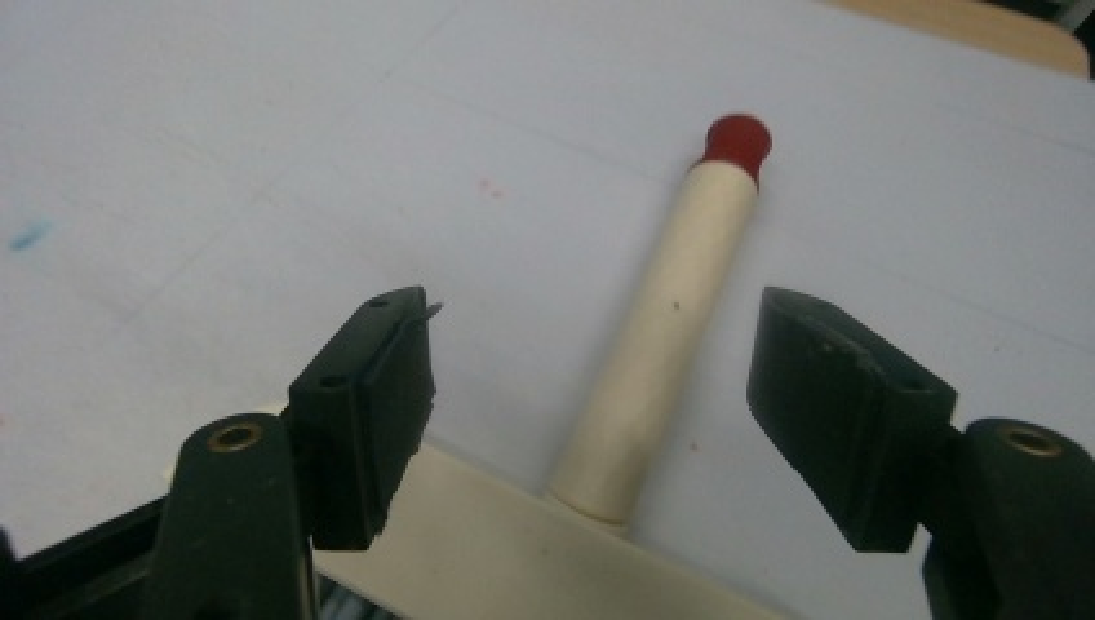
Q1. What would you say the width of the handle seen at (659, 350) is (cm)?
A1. 2

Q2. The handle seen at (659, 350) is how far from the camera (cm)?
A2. 15

